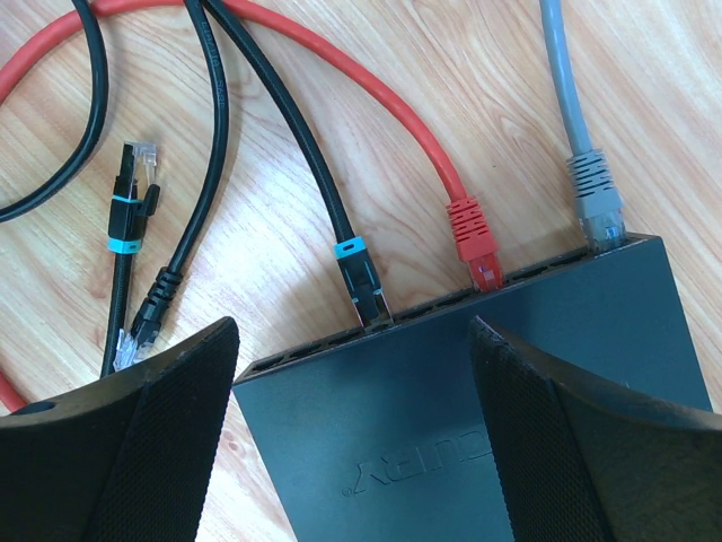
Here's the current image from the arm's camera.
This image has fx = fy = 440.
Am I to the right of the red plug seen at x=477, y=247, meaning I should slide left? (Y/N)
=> N
